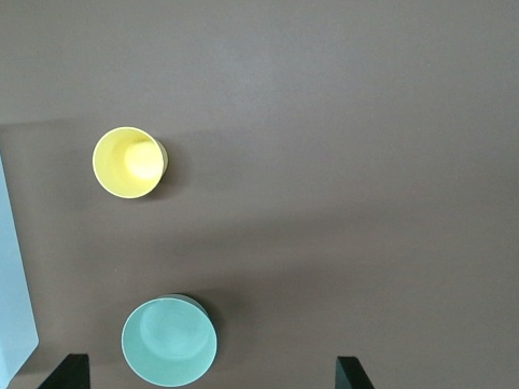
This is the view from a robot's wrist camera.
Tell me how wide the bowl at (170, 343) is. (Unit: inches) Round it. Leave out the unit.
5
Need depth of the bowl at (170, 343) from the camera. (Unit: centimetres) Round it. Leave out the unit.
55
